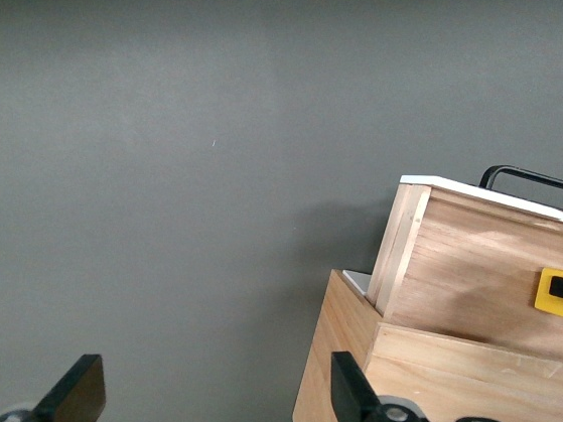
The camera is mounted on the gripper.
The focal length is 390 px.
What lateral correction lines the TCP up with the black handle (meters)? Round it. right 0.27 m
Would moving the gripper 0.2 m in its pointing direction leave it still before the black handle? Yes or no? yes
